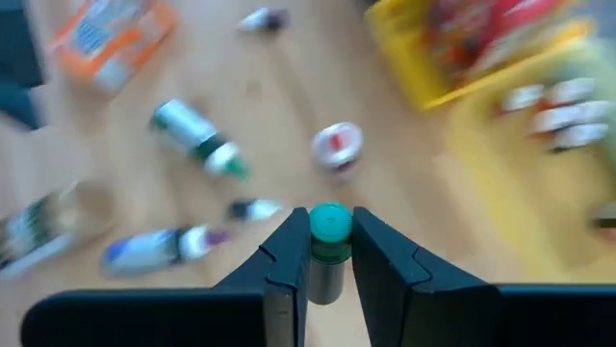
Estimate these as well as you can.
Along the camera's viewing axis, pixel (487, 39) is 23.1 centimeters out.
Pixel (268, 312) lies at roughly 3.5 centimeters from the camera.
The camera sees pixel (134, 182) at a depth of 34.6 centimeters.
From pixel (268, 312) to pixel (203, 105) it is 34.9 centimeters.
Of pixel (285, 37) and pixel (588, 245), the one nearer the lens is pixel (588, 245).
